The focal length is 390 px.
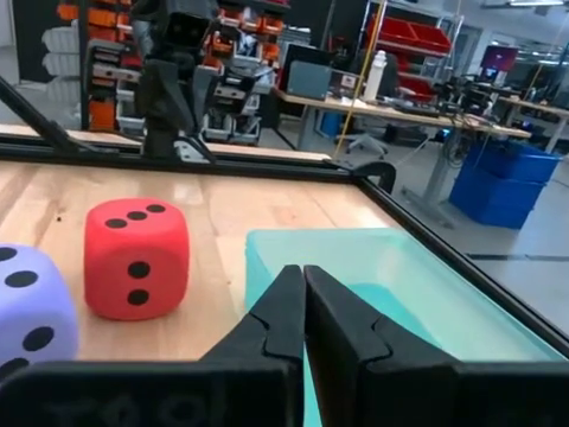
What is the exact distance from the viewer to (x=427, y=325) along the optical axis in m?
0.392

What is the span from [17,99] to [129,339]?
1.374ft

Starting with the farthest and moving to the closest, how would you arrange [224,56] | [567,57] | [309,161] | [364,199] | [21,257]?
[567,57] → [224,56] → [309,161] → [364,199] → [21,257]

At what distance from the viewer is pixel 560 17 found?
4.974 metres

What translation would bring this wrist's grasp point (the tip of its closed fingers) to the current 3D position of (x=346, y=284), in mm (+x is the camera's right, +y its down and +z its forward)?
(64, 59, 319)

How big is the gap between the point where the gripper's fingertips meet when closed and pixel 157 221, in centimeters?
23.1

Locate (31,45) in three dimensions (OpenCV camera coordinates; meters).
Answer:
(-2.340, -1.550, 3.403)

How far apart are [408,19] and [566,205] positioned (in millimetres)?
2757

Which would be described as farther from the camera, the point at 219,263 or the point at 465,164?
the point at 465,164

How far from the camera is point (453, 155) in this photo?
9.736 feet

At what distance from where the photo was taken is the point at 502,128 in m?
2.664

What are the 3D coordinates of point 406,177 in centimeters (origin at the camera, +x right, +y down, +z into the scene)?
(113.5, -33.9, 368.9)

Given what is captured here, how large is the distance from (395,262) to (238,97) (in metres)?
0.267

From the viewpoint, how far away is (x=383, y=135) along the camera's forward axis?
4710mm

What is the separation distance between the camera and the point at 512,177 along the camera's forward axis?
9.688ft

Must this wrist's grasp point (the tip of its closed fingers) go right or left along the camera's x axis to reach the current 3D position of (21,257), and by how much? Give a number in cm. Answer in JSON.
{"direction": "left", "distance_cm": 17.4}

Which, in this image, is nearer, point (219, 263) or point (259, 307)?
point (259, 307)

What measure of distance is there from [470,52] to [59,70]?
4.861 metres

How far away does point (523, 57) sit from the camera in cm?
498.5

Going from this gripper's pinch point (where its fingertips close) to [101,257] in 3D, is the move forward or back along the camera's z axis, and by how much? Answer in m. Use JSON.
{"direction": "forward", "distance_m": 0.172}

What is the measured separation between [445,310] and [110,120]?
2.441 metres

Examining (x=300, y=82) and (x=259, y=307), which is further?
(x=300, y=82)

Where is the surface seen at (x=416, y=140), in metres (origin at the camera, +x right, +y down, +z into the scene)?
(1.560, -0.865, 4.663)

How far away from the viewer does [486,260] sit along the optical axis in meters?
2.506

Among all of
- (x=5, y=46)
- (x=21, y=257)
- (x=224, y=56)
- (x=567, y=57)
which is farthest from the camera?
(x=567, y=57)

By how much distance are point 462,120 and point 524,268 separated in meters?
1.029

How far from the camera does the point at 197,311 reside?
0.344 metres
